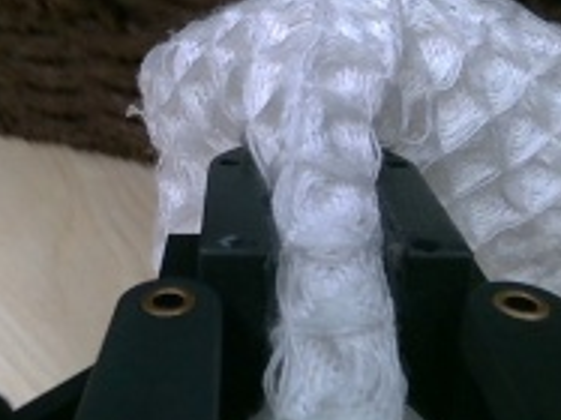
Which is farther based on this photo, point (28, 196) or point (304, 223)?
point (28, 196)

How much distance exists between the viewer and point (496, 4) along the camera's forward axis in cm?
9.9

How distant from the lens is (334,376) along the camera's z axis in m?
0.07

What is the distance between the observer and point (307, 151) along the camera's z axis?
3.39 inches

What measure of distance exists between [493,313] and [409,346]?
0.042 feet

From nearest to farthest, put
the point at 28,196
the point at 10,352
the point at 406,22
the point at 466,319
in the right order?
the point at 466,319, the point at 406,22, the point at 10,352, the point at 28,196

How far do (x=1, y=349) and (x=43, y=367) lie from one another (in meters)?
0.01

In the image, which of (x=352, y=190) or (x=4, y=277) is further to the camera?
(x=4, y=277)

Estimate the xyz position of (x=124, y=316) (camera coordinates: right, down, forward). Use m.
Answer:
(-0.016, 0.011, 0.068)

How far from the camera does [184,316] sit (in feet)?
0.22

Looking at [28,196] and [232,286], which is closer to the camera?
[232,286]

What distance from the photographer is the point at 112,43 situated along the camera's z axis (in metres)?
0.15

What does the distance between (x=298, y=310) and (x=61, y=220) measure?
13.0 cm

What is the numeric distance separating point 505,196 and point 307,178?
1.72 inches

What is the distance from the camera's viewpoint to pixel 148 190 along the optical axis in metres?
0.20

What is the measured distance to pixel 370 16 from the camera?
0.298 ft

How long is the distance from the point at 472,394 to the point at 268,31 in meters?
0.06

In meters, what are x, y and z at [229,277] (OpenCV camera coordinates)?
(-0.006, 0.008, 0.076)

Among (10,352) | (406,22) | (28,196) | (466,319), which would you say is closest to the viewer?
(466,319)

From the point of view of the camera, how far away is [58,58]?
16.4cm

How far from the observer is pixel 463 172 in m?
0.11

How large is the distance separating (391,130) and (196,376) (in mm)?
54

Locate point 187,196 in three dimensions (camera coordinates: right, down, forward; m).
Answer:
(-0.017, -0.003, 0.119)
